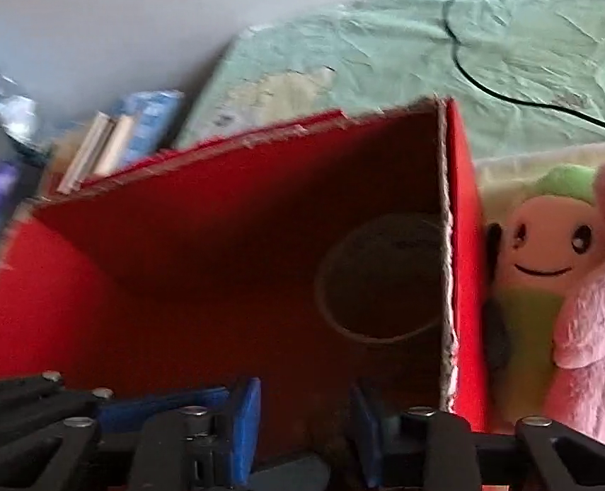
Which has more distance from the camera: the red cardboard box at pixel [176, 253] or point [32, 176]? Point [32, 176] is more distant.
distance from camera to point [514, 42]? 0.429 m from the camera.
